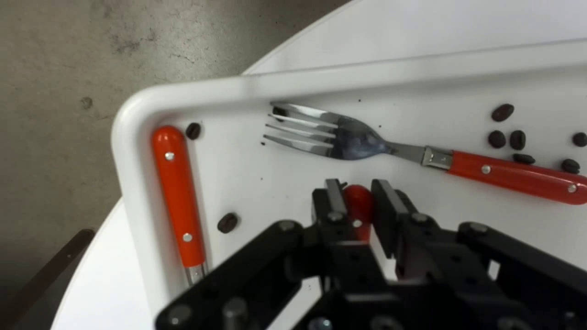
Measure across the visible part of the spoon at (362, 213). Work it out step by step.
Physical span ≈ 2.9 cm
Edges: (355, 184), (369, 241)
Apparent span = sqrt((369 - 355)^2 + (241 - 184)^2) = 59 px
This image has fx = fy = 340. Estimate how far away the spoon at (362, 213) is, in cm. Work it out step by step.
Depth = focal length * physical span / apparent span = 340 * 2.9 / 59 = 16.7 cm
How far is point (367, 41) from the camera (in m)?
0.188
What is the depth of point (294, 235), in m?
0.116
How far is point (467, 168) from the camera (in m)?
0.190
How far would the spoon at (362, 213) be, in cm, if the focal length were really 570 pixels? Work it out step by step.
Depth = focal length * physical span / apparent span = 570 * 2.9 / 59 = 28.0 cm
